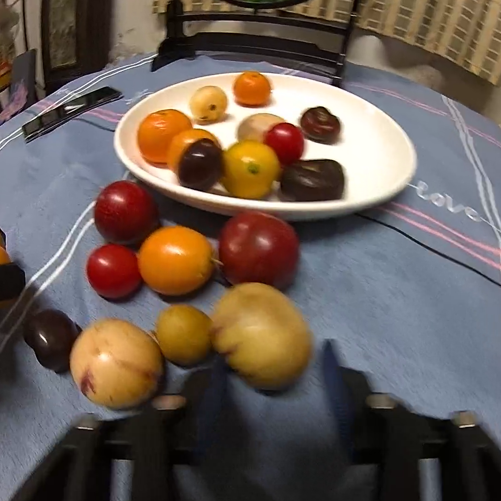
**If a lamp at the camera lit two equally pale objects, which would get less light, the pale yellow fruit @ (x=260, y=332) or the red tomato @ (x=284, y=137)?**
The red tomato

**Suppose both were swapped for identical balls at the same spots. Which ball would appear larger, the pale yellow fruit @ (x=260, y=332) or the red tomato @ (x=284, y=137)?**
The pale yellow fruit

